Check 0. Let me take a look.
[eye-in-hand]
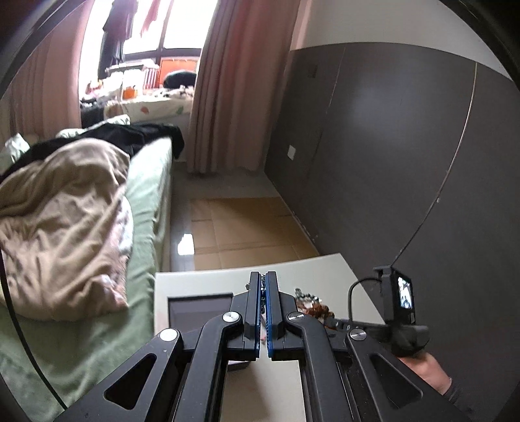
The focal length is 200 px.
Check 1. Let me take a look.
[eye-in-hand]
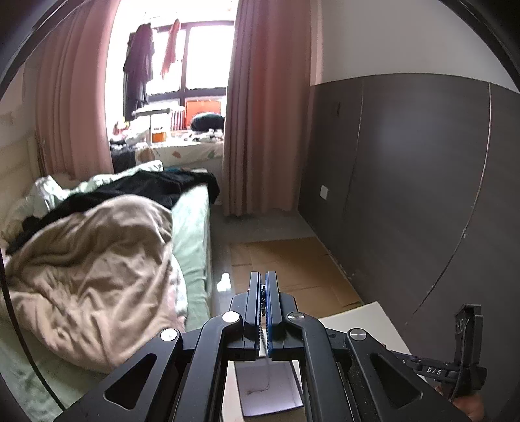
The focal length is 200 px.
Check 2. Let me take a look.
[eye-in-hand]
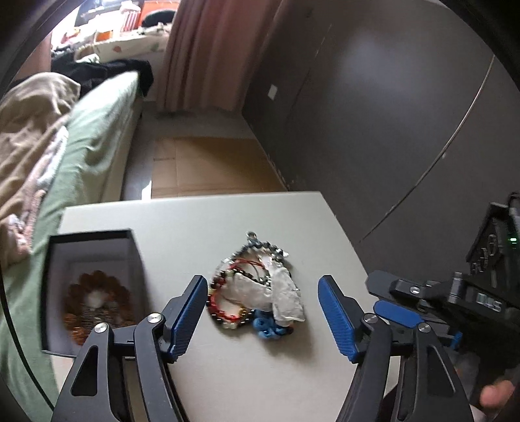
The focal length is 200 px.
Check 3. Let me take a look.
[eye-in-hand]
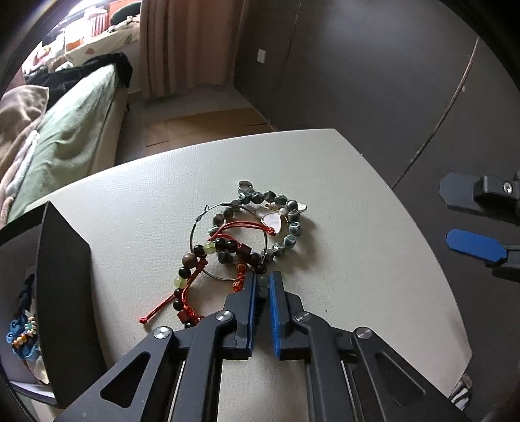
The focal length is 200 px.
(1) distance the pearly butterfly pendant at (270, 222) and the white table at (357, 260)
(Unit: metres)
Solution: The real-world distance between the pearly butterfly pendant at (270, 222) and the white table at (357, 260) is approximately 0.075 m.
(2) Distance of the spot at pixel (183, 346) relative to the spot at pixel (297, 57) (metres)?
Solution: Straight-line distance, the spot at pixel (297, 57) to the spot at pixel (183, 346): 0.980 m.
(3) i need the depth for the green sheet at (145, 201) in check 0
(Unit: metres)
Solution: The range from the camera to the green sheet at (145, 201) in check 0 is 0.531 m.
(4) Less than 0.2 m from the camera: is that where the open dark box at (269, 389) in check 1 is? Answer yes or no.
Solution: no
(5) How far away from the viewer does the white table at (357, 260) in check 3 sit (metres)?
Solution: The depth of the white table at (357, 260) in check 3 is 0.144 m.
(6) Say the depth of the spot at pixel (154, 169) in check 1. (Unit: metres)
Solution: The camera is separated from the spot at pixel (154, 169) in check 1 by 1.156 m.
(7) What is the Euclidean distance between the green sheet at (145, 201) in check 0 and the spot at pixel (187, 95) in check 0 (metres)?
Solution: The distance separating the green sheet at (145, 201) in check 0 and the spot at pixel (187, 95) in check 0 is roughly 1.169 m.
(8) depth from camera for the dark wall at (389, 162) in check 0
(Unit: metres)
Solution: From the lens, the dark wall at (389, 162) in check 0 is about 0.637 m away.
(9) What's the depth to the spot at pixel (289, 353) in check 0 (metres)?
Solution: Measured from the camera, the spot at pixel (289, 353) in check 0 is 0.067 m away.
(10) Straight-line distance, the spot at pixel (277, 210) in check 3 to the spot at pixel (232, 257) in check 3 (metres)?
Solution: The direct distance between the spot at pixel (277, 210) in check 3 and the spot at pixel (232, 257) in check 3 works out to 0.049 m.
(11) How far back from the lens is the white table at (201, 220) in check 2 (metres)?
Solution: Looking through the camera, the white table at (201, 220) in check 2 is about 0.252 m away.
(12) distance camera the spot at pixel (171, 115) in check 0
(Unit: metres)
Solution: The camera sees the spot at pixel (171, 115) in check 0 at a depth of 1.268 m.
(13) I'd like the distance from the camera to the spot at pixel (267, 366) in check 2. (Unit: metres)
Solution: The spot at pixel (267, 366) in check 2 is at a depth of 0.168 m.
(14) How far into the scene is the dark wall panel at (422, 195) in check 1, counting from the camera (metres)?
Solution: From the lens, the dark wall panel at (422, 195) in check 1 is about 0.593 m away.
